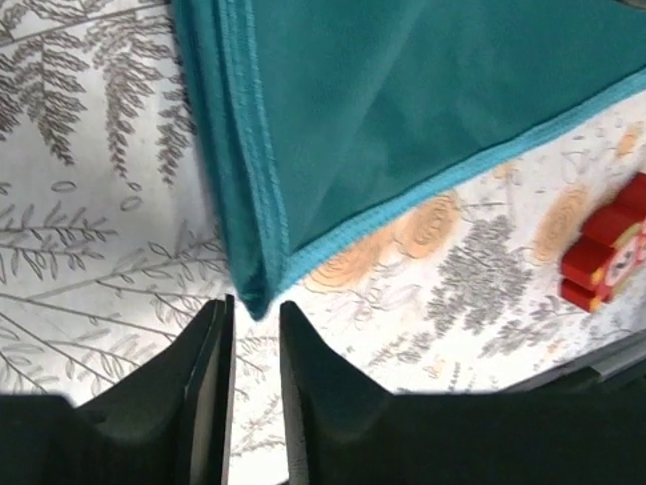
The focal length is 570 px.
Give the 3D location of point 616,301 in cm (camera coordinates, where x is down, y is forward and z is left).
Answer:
(4.0, 41.0, -19.7)

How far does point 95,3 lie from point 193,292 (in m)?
0.080

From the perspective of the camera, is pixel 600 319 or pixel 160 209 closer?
pixel 160 209

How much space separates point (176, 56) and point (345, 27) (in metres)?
0.046

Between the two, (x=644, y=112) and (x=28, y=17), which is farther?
(x=644, y=112)

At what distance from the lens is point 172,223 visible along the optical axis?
14.1 cm

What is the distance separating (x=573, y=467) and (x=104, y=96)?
0.362ft

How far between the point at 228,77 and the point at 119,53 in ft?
0.080

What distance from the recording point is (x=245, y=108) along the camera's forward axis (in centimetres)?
13.3

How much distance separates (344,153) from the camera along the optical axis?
165mm

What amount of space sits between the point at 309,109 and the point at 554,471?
12.7 cm

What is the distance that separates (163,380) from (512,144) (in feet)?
0.569

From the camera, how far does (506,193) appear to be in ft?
0.803

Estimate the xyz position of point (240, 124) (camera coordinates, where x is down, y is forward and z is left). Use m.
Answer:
(-0.028, 0.133, 0.020)

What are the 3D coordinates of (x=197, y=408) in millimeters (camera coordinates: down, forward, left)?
(22, 76, 17)

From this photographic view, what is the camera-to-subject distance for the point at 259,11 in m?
0.128

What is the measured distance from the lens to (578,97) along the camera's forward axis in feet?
0.781

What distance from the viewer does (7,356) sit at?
0.128 metres

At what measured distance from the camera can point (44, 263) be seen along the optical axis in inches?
4.86

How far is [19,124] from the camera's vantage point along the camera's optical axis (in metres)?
0.107

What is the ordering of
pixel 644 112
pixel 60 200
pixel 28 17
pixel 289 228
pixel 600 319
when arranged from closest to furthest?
pixel 28 17, pixel 60 200, pixel 289 228, pixel 644 112, pixel 600 319

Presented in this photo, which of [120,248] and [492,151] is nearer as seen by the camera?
[120,248]

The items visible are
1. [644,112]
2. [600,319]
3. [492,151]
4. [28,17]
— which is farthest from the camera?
[600,319]
